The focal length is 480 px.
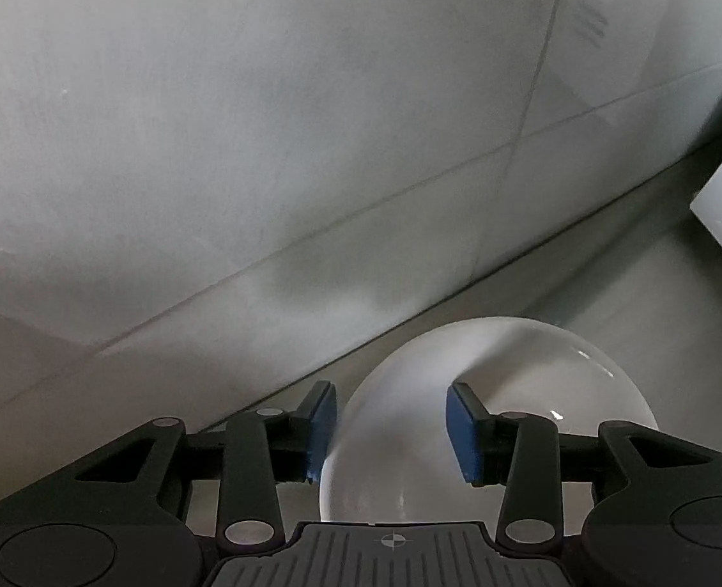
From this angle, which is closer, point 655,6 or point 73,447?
point 655,6

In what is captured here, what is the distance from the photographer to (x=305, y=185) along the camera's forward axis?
11.2cm

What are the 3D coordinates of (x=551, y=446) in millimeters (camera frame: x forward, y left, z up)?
(82, -36, -30)

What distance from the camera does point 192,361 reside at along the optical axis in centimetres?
15.7

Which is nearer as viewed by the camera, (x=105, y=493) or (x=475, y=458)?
(x=105, y=493)

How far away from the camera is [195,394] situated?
0.594 ft

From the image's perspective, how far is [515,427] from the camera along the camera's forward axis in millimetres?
96

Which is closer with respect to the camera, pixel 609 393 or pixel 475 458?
pixel 475 458

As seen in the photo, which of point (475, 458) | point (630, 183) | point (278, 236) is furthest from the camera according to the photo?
point (630, 183)

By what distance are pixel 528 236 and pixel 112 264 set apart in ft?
0.641

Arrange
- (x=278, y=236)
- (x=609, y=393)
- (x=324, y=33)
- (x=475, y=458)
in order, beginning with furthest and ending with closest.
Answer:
(x=609, y=393) → (x=278, y=236) → (x=475, y=458) → (x=324, y=33)

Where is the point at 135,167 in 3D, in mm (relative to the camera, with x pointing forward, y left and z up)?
(80, 43, 23)

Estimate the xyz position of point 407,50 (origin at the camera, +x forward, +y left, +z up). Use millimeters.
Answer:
(90, -9, 51)

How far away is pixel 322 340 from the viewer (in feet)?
0.668

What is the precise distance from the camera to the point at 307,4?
69 mm

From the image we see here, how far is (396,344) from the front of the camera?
9.20 inches

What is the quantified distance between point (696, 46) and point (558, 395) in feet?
0.532

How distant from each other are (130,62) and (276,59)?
0.027 meters

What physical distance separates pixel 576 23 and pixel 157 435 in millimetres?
144

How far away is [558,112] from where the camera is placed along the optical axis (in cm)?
14.2

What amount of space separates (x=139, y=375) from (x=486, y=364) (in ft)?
0.400

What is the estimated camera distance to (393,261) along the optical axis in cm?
17.3

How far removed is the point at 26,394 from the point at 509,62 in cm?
16.8
